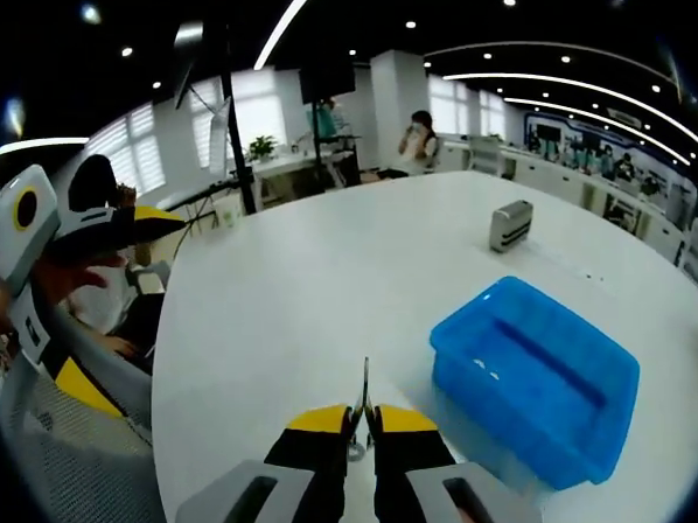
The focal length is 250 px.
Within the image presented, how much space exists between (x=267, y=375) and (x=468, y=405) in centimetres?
16.9

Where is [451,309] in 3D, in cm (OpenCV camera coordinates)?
(10.9, 5.0, 24.4)

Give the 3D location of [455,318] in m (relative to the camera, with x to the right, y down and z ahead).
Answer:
(0.079, 0.041, 0.167)

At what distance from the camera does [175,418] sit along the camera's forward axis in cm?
15.0

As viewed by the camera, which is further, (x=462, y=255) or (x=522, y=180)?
(x=522, y=180)

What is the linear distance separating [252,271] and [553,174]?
2.653 m

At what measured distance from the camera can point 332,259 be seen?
364mm

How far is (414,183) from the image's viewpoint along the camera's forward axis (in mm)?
749

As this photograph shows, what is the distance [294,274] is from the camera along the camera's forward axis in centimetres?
33.9

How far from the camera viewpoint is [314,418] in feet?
0.262

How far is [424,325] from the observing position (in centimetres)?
23.1

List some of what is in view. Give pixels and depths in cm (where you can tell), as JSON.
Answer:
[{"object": "container", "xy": [532, 374], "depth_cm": 15.4}, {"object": "tweezers", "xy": [365, 388]}]

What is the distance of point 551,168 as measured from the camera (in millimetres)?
1687

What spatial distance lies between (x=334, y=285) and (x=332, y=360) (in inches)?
4.51

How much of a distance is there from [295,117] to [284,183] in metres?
2.103

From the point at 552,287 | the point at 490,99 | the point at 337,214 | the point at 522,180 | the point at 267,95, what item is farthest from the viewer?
the point at 490,99

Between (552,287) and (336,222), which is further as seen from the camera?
(336,222)

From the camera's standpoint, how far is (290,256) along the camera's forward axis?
0.390 m
